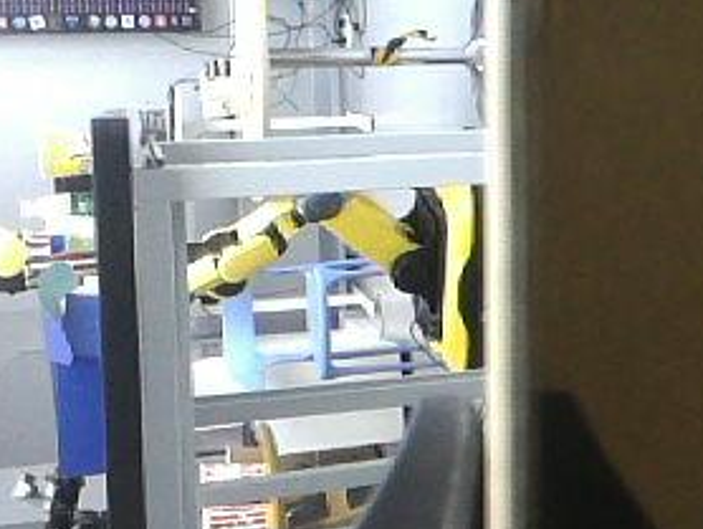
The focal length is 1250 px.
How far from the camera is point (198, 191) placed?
170.3 cm

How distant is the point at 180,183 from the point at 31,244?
145.9 centimetres

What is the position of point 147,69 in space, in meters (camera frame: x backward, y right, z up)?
(-5.145, -0.820, 0.794)

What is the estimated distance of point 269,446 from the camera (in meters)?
3.45

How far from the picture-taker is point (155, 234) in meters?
1.65

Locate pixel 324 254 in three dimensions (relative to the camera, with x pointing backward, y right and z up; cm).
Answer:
(-438.0, -9.0, 3.6)

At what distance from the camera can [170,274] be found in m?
1.66

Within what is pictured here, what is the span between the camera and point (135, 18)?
16.691 ft

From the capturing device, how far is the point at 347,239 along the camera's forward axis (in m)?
3.30

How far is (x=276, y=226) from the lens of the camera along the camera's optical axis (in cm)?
322.6

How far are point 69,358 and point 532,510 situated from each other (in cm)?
191.4

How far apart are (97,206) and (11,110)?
3640 mm

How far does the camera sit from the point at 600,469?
3.90 inches

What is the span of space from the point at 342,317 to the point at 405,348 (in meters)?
0.27

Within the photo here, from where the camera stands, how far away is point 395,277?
3.34m

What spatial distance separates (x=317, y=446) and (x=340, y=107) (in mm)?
2132

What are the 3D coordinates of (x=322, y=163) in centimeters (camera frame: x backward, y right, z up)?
(-175.2, -4.1, 14.2)
